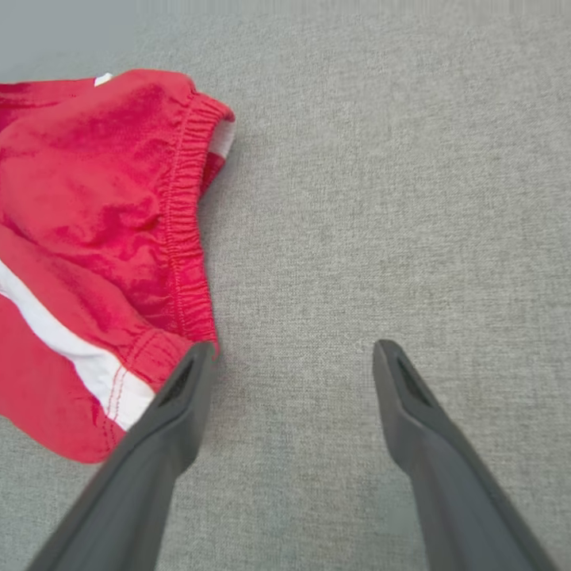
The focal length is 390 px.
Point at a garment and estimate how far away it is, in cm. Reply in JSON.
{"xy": [40, 239], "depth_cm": 19.8}
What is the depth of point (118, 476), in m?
0.07
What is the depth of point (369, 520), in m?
0.14
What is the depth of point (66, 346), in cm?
14.5
